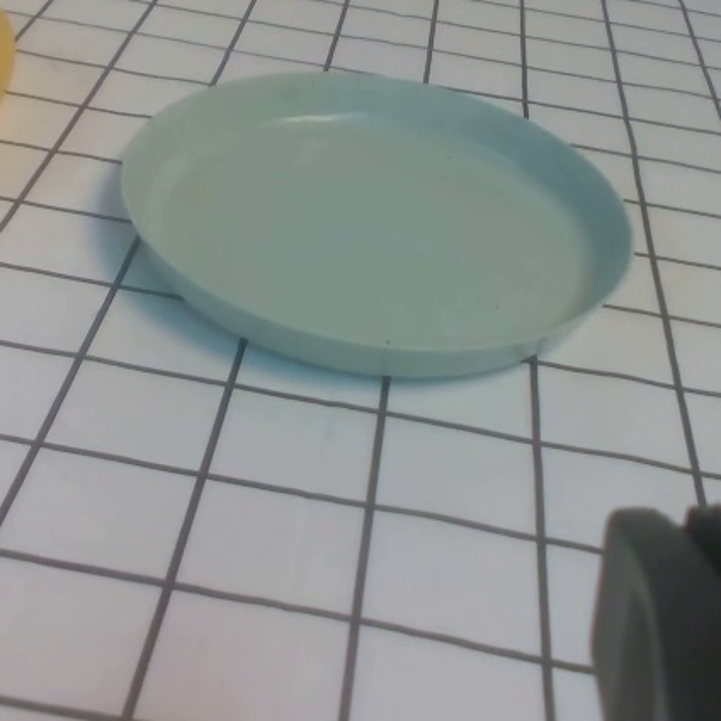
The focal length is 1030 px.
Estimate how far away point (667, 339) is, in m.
0.377
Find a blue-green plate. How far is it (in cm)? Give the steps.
Position in the image: (366, 223)
Opposite edges: (123, 188), (628, 264)
Size in the image = √((628 − 123)² + (264 − 188)²) = 511 px
Real size ≈ 18.7 cm
Distance = focal length × real size ÷ size in the image = 1030 × 18.7 ÷ 511 = 37.7 cm
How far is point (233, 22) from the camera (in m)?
0.544
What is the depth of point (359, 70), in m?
0.516
